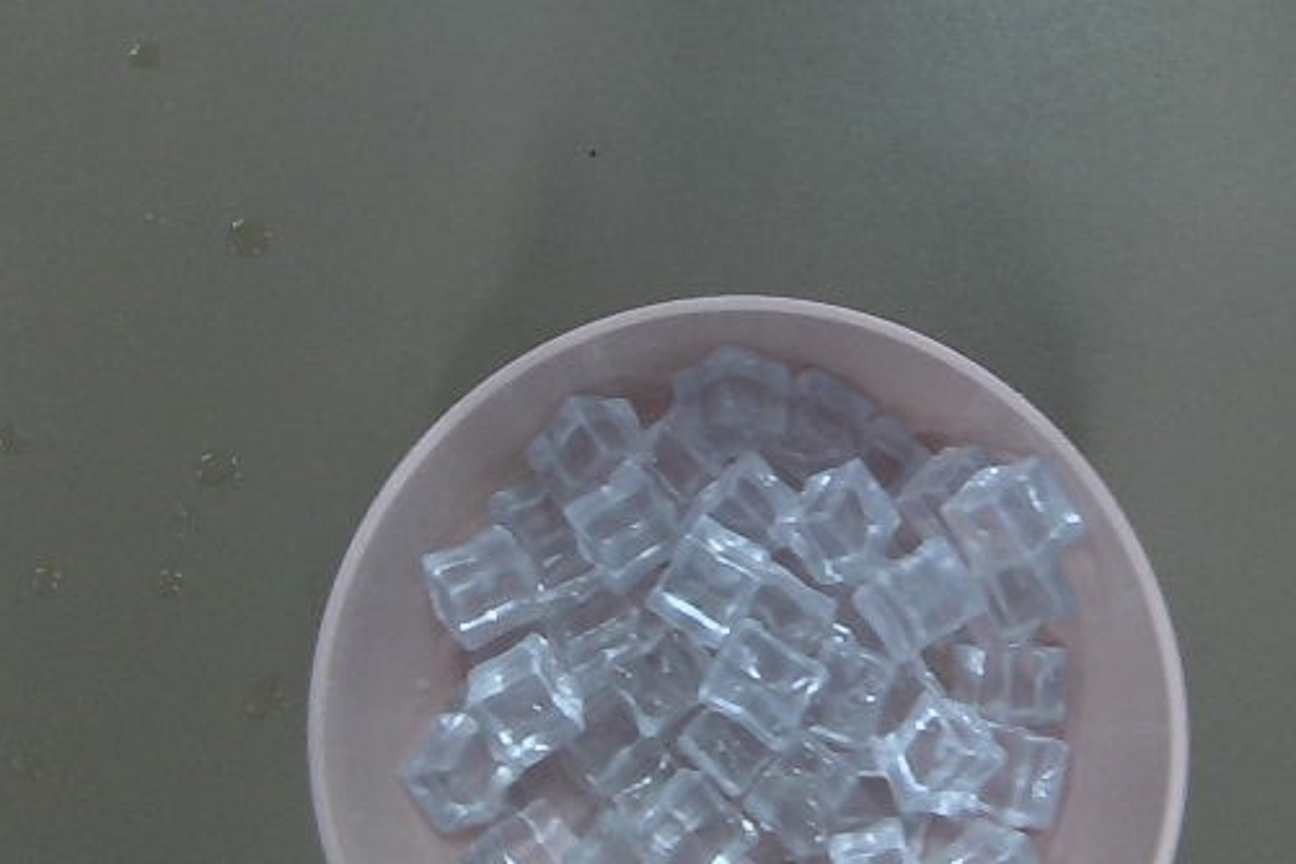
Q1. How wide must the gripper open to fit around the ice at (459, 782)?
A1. I'd put it at 0.9 inches.

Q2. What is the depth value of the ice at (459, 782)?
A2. Somewhere near 12.2 inches.

